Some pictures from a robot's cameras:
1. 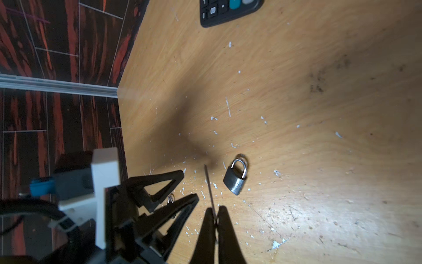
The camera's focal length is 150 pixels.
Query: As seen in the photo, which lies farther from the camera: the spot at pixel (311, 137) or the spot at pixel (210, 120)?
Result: spot at pixel (210, 120)
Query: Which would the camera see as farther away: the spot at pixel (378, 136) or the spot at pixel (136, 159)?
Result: spot at pixel (136, 159)
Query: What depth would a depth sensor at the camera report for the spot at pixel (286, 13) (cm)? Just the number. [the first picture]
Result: 16.4
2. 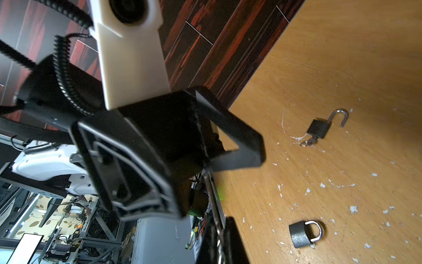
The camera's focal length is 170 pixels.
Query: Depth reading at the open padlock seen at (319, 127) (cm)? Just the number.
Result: 31.0
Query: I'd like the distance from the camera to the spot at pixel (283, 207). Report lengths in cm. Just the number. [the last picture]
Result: 31.7
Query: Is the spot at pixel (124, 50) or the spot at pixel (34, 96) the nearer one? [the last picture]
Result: spot at pixel (124, 50)
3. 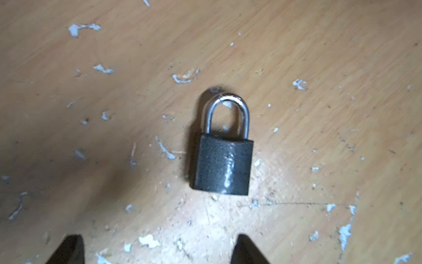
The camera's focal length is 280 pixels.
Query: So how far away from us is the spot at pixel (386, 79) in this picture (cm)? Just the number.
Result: 20.1
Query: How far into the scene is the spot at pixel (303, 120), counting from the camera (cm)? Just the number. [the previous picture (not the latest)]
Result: 35.4
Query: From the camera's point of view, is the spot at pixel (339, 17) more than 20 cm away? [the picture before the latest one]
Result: yes
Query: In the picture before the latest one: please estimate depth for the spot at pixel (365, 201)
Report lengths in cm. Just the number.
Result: 22.4
